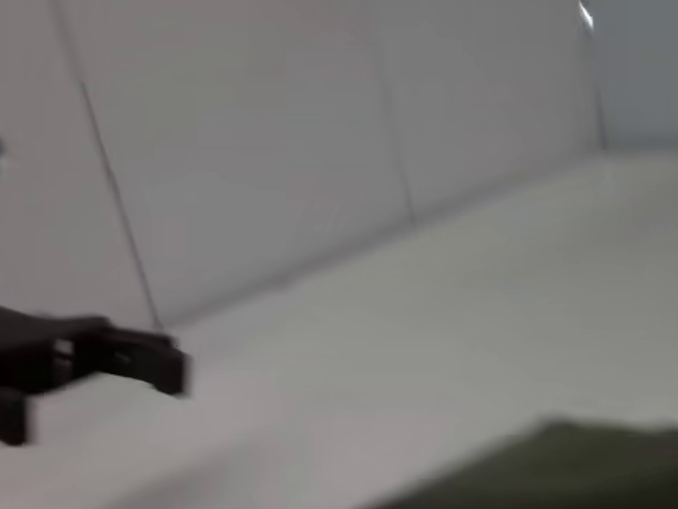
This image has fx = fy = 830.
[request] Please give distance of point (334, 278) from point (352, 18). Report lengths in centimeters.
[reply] 33.3
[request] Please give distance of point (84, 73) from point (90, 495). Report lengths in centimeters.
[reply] 46.5
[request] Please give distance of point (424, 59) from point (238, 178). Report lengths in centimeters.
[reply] 31.8
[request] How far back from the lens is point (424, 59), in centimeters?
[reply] 112.5
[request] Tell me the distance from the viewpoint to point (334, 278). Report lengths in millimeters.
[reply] 1066
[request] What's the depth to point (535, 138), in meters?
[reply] 1.247
